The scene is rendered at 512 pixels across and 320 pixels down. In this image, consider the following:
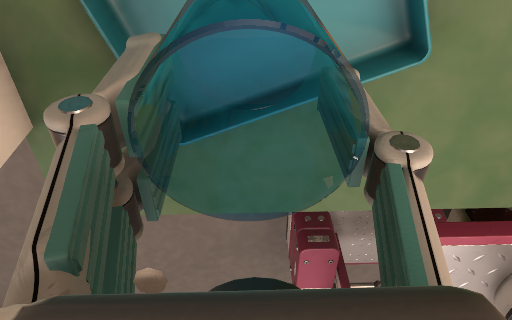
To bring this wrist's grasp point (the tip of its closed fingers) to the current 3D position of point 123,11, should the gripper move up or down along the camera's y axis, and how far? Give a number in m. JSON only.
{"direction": "up", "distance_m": 0.087}

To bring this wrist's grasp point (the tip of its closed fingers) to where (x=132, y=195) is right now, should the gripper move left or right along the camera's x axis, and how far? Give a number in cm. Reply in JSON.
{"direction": "left", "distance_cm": 3.3}

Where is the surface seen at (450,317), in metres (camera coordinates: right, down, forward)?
(0.011, 0.009, 0.022)

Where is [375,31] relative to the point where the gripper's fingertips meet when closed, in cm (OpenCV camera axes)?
(9.1, -7.8, 14.5)

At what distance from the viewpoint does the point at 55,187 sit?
68mm

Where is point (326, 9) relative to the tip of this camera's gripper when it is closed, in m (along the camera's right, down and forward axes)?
(0.053, -0.090, 0.135)

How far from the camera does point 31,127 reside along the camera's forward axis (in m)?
0.32

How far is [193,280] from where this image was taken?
1.82 meters

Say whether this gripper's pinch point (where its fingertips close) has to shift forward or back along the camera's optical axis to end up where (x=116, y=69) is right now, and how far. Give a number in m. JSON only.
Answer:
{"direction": "back", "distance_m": 0.024}

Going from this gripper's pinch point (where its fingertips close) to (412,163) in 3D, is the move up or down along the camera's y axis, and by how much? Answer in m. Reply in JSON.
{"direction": "down", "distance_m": 0.018}

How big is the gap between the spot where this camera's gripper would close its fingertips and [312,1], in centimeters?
16.7

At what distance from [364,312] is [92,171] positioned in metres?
0.07

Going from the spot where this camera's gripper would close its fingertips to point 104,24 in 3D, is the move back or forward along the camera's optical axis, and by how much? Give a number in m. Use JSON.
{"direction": "forward", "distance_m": 0.114}

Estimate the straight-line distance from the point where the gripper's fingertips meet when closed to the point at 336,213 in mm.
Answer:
1133

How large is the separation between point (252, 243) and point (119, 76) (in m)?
1.61

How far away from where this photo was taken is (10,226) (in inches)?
61.36

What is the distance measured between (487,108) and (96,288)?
1.146 ft

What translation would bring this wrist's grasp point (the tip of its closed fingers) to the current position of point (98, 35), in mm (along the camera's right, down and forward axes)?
(-113, -75, 145)

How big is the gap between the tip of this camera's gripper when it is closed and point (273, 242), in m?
1.58

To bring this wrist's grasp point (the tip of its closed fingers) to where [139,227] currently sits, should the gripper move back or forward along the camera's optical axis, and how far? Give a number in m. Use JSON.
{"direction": "back", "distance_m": 0.017}
